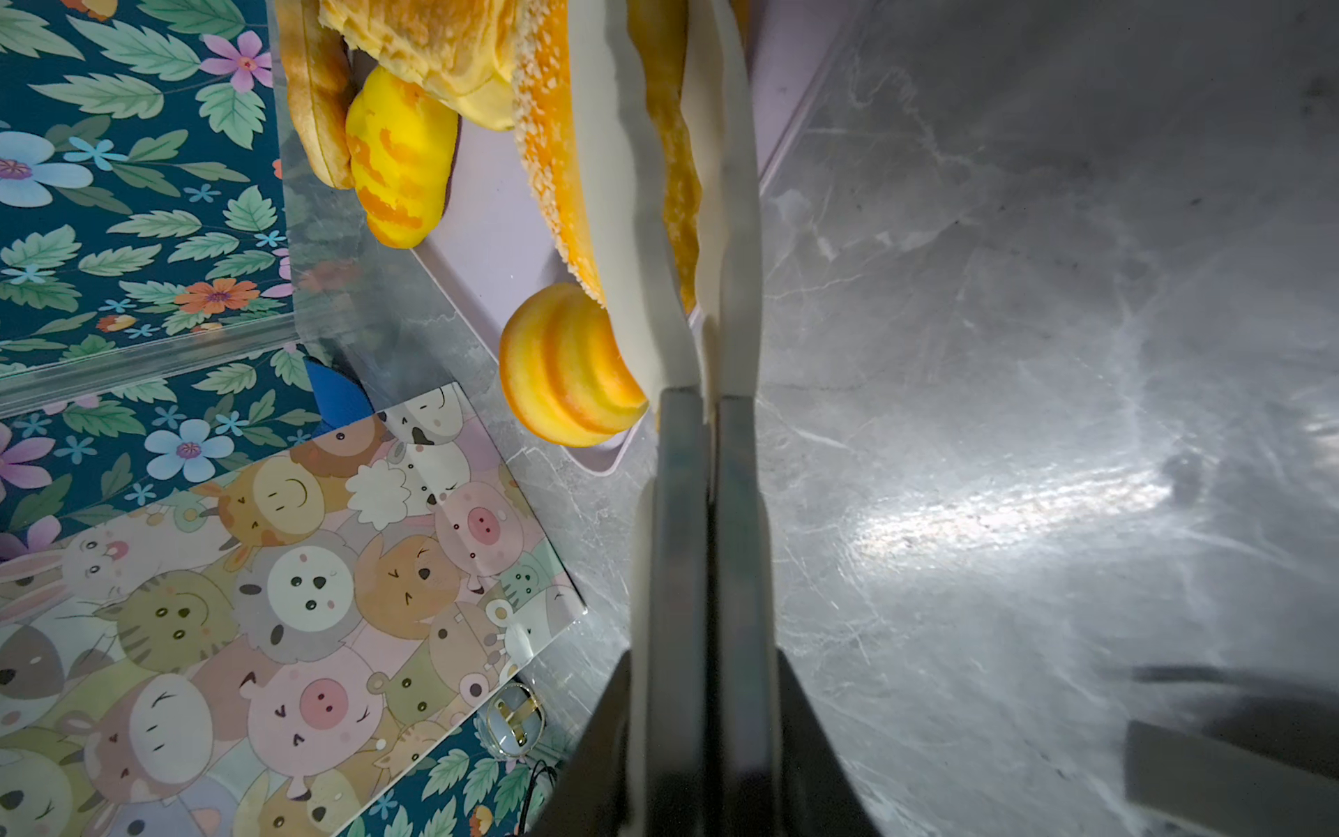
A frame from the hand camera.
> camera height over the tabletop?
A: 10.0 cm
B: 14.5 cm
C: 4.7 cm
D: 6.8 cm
B
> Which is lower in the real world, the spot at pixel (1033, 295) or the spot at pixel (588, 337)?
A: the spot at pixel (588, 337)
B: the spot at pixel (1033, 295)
B
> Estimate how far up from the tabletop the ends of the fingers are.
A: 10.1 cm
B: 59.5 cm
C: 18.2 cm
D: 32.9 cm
A
